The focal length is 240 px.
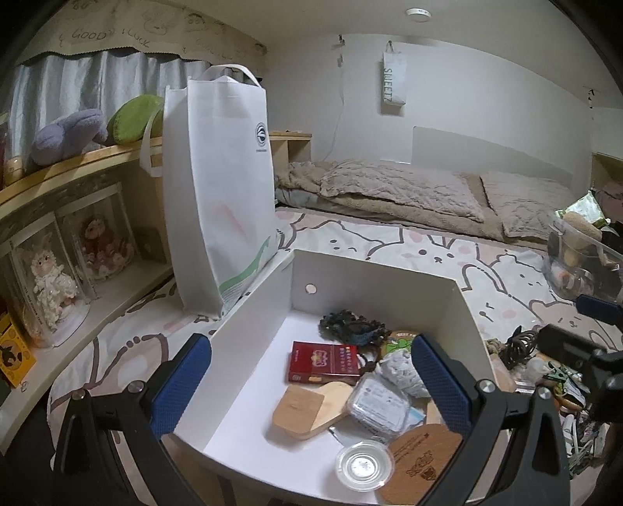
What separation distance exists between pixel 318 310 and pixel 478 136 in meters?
1.279

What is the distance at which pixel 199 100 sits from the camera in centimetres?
24.3

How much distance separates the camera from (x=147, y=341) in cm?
30.1

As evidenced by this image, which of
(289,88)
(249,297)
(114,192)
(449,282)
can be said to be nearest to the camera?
(249,297)

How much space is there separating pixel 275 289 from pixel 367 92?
1216 millimetres

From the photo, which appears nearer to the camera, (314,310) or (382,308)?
(382,308)

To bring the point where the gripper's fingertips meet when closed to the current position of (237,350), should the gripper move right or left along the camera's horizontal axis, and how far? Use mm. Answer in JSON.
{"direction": "left", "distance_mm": 78}

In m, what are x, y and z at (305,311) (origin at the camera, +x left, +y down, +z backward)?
(0.006, 0.077, -0.412)

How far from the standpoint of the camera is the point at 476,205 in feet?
2.543

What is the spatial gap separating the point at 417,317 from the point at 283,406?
25.0cm

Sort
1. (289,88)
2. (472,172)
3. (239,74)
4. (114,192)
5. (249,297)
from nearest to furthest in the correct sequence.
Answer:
(249,297), (114,192), (239,74), (472,172), (289,88)

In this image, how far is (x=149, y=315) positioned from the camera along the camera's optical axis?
1.139 feet

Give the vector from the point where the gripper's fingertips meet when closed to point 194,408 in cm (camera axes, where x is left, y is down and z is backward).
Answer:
(10.2, 9.1, -3.8)

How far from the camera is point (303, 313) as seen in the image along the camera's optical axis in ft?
1.341

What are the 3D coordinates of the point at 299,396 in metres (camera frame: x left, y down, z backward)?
(0.010, 0.139, -0.231)

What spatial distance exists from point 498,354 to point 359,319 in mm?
248

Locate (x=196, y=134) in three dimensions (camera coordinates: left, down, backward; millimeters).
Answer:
(150, -177, -259)

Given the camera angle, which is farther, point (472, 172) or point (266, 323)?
point (472, 172)

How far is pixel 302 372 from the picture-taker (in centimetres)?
27.3

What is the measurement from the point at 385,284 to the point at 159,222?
1.498 feet

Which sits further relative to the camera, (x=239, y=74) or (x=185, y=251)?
(x=239, y=74)

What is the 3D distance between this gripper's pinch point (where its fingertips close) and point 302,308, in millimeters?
283

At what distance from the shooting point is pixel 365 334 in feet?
1.095

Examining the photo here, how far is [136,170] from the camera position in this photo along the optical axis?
36.6cm

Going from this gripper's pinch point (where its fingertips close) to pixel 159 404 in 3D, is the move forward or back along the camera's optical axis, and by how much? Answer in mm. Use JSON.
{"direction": "back", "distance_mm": 72}

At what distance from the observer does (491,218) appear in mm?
752

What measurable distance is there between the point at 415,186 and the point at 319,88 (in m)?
0.783
